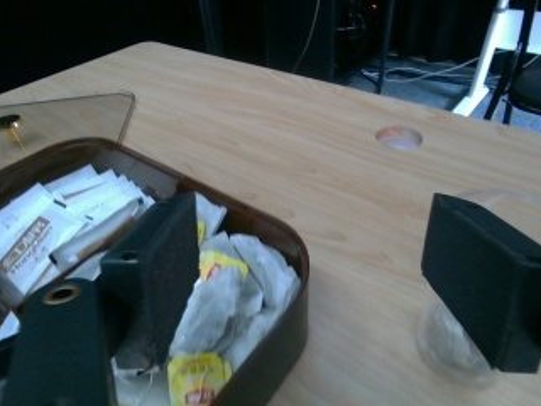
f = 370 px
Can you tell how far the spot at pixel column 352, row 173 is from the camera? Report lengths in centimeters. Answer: 35.3
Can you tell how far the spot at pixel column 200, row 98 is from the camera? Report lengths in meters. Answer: 0.503
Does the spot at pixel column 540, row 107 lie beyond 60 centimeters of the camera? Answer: yes
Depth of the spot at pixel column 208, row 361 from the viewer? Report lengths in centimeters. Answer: 17.7
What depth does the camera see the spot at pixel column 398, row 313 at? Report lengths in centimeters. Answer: 23.7
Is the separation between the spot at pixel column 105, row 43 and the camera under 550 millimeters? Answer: no
